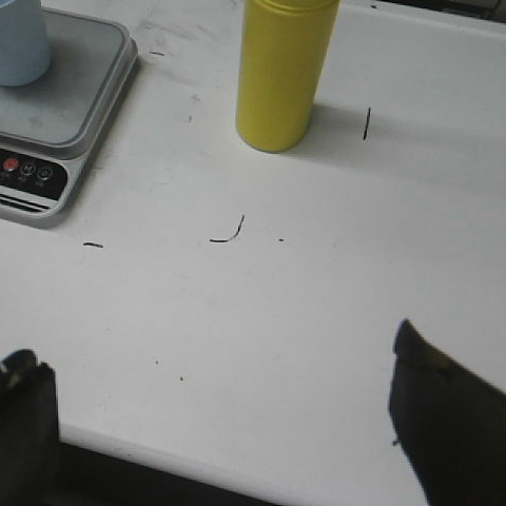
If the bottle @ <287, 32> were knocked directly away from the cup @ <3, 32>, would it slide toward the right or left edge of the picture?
Right

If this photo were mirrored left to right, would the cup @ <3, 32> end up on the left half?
No

